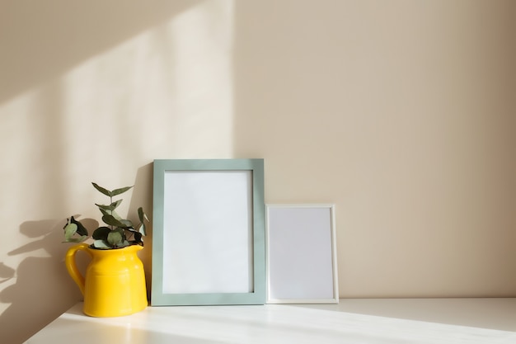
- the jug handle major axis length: 8cm.
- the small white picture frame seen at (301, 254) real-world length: 16cm.
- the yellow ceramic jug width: 13cm.
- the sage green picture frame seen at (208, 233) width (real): 18cm.
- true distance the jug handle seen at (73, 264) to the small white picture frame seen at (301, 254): 37cm.
